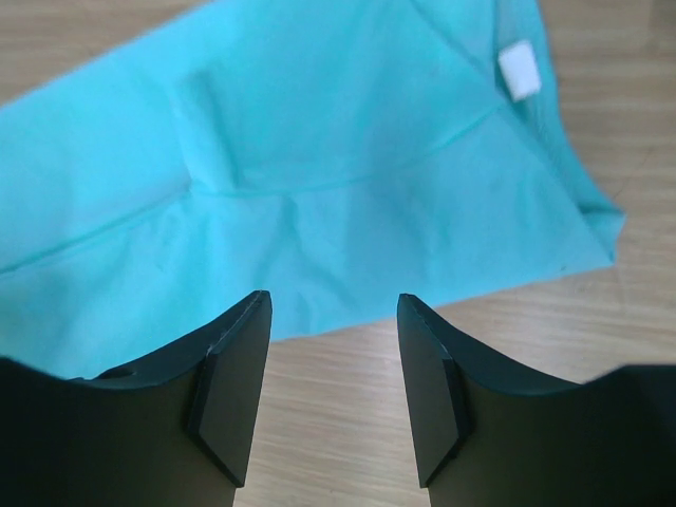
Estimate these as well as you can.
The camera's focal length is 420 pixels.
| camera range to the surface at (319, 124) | 251 millimeters |
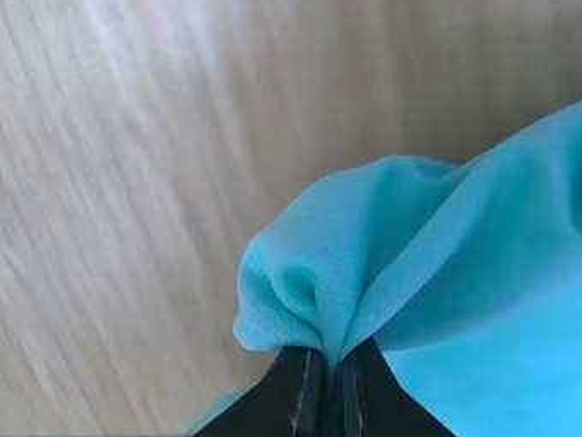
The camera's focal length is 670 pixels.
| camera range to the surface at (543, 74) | 170 millimeters |
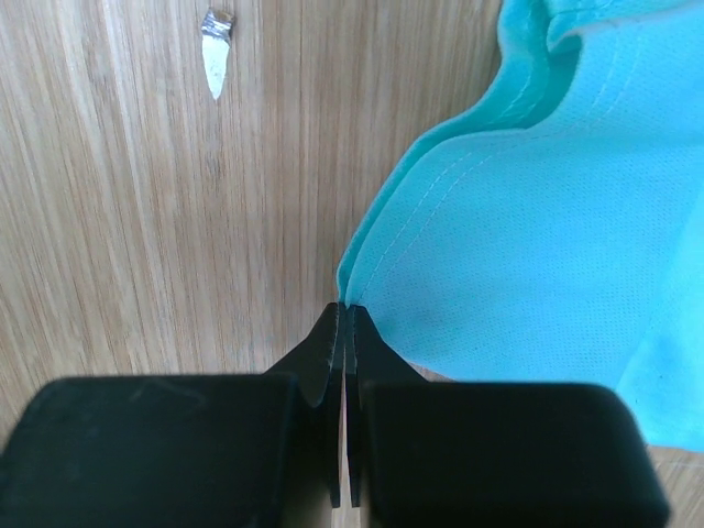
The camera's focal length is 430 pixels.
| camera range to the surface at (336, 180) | 136 millimeters |
